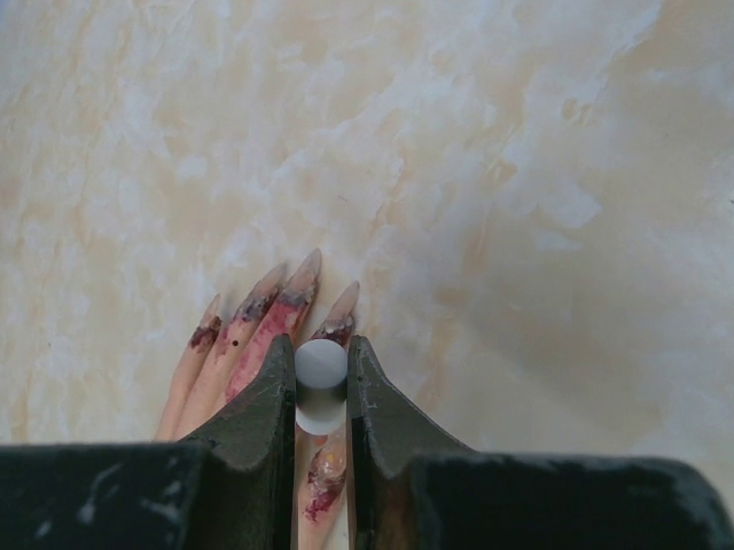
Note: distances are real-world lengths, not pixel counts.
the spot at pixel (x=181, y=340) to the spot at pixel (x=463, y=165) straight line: 169 millimeters
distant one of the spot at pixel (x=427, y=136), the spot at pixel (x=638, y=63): the spot at pixel (x=427, y=136)
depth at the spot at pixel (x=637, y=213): 150 millimeters
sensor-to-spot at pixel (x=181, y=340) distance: 255 millimeters
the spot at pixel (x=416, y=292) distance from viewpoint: 186 millimeters
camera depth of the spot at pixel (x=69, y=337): 315 millimeters
